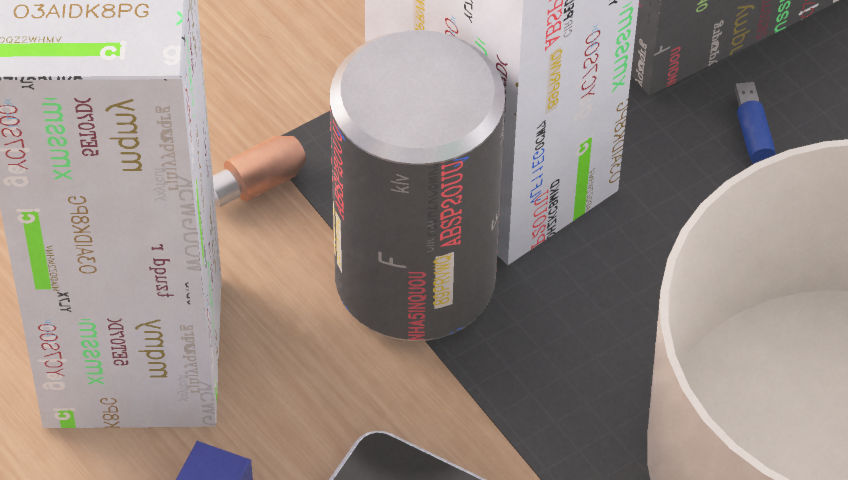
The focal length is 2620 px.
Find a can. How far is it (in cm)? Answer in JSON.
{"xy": [416, 183], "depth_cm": 97.3}
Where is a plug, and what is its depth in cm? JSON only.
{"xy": [258, 169], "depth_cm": 109.0}
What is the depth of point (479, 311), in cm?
106.0
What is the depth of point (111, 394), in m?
1.015
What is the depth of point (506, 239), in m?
1.070
